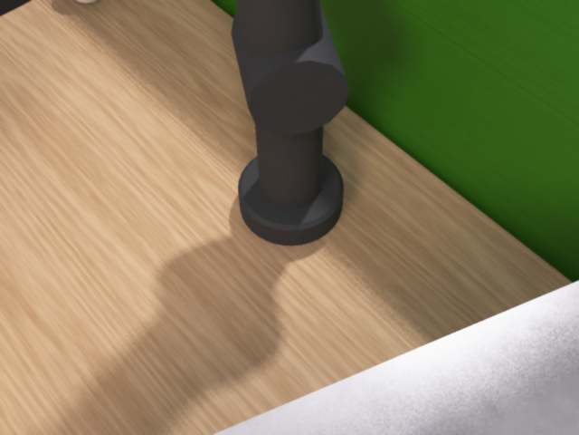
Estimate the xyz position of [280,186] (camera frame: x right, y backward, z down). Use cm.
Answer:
(-0.9, -69.9, -2.9)

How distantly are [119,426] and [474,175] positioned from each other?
0.415 m

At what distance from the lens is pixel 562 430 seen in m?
0.429

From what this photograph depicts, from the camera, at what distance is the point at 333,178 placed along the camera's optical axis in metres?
0.747

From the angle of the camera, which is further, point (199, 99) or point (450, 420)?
point (199, 99)

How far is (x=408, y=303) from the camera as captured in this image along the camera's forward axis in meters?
0.705

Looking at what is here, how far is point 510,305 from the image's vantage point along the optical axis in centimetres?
70.2

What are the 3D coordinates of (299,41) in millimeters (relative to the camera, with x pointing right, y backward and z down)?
(8, -555, -131)

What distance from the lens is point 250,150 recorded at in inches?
32.11

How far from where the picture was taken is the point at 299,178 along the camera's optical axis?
2.264ft

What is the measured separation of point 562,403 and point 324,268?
32.2 centimetres

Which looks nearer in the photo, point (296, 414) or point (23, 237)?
point (296, 414)

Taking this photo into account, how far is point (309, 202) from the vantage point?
2.392 feet

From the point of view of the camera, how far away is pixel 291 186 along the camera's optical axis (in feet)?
2.285

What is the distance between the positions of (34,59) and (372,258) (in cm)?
48.4

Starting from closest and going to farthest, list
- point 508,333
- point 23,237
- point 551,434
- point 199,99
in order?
point 551,434
point 508,333
point 23,237
point 199,99

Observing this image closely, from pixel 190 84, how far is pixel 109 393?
38.1 centimetres

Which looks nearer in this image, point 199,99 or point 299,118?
point 299,118

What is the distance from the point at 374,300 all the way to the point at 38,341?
31.4 centimetres

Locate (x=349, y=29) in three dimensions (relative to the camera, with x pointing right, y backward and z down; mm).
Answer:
(63, -777, -196)

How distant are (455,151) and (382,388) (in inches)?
14.59

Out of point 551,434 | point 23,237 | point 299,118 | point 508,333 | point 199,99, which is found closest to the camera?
point 551,434

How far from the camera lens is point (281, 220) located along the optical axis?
719 millimetres
